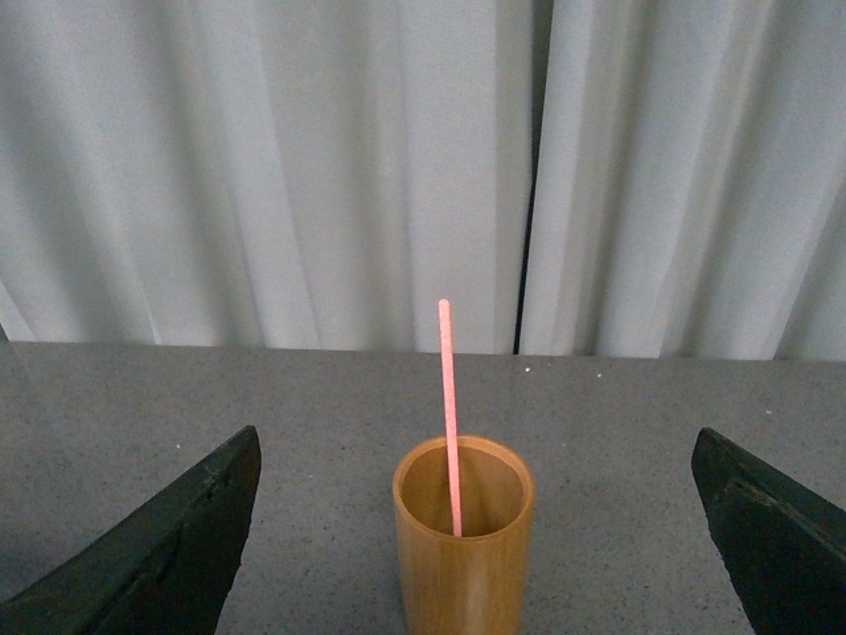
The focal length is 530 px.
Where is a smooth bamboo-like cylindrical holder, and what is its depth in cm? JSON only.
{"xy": [463, 582], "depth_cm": 27.9}
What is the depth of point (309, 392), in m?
0.591
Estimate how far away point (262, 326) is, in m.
0.687
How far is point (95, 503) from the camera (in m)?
0.459
